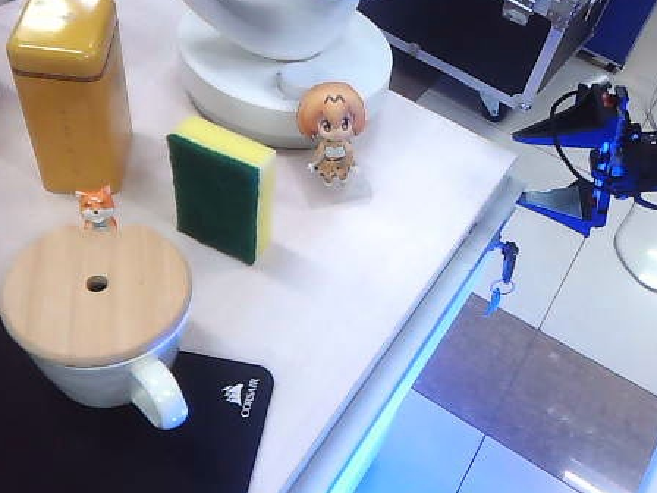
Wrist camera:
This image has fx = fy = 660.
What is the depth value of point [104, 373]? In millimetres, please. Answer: About 389 mm.
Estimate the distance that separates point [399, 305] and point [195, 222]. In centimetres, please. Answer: About 17 cm.
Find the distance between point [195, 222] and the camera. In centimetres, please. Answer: About 53 cm.
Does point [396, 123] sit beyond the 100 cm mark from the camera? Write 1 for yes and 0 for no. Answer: 0
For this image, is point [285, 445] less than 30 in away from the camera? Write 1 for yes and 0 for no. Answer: 1
